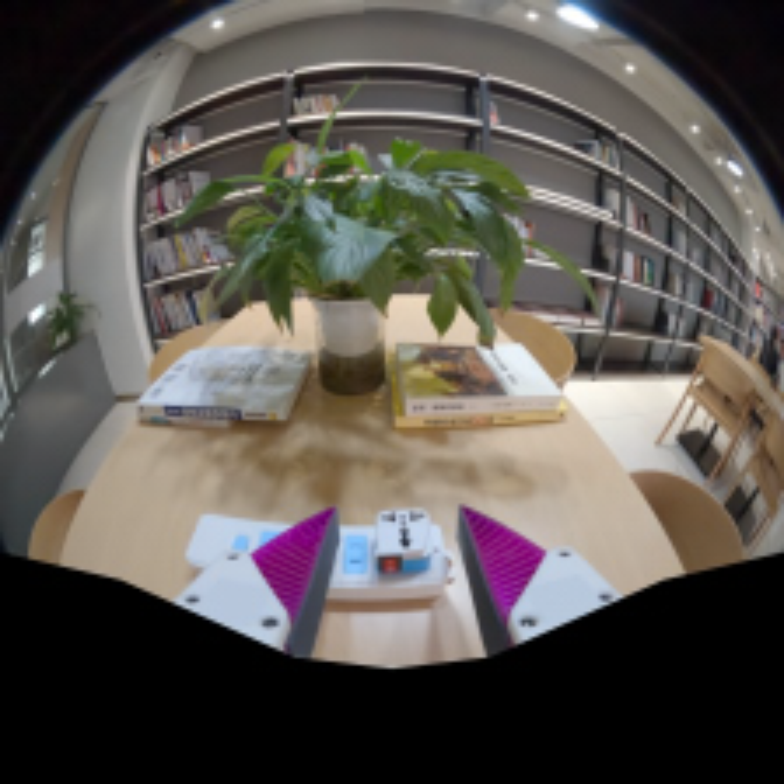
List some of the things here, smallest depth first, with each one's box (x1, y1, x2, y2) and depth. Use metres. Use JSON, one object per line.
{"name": "white power strip", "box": [186, 514, 455, 602], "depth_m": 0.174}
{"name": "green potted plant", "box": [178, 84, 595, 396], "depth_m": 0.211}
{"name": "book", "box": [388, 360, 567, 430], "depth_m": 0.347}
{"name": "book", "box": [396, 343, 564, 416], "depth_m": 0.372}
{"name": "glass vase", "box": [312, 301, 385, 396], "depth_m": 0.377}
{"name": "book", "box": [136, 346, 312, 424], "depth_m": 0.378}
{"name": "wooden chair", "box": [147, 322, 224, 382], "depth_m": 0.696}
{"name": "wooden chair", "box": [490, 308, 578, 388], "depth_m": 0.770}
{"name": "book", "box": [602, 186, 620, 220], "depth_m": 1.396}

